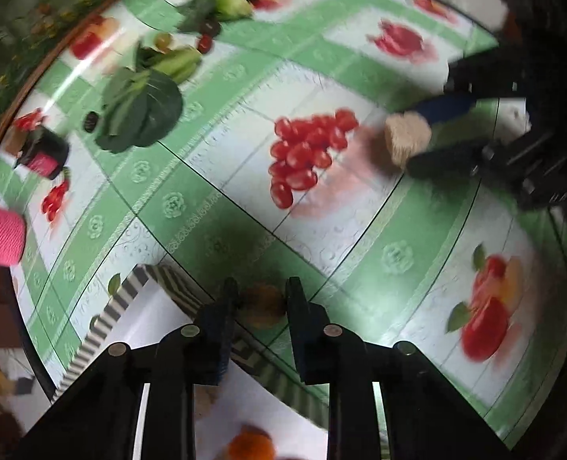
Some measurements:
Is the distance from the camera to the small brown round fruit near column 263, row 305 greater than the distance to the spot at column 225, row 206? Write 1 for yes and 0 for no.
0
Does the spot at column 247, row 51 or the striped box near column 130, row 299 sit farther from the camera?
the spot at column 247, row 51
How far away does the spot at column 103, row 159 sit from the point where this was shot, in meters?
0.190 meters
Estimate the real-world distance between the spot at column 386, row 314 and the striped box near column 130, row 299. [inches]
6.3 inches
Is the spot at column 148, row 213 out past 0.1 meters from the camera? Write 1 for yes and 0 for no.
1
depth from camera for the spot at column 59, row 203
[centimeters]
18.7 centimeters
